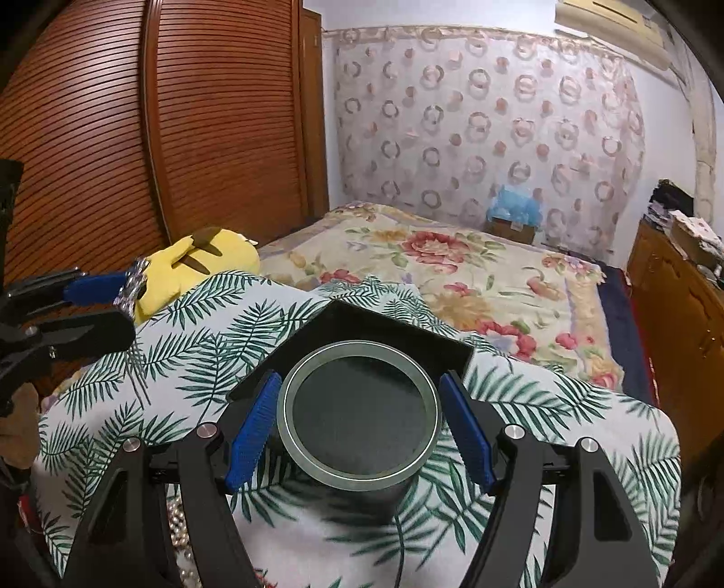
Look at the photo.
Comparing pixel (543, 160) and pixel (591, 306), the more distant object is pixel (543, 160).
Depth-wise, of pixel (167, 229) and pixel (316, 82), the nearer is pixel (167, 229).
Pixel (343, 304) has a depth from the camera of 24.0cm.
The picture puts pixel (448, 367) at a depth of 20.3cm.
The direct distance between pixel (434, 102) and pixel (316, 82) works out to 86.7cm.
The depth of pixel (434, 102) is 150.2cm.
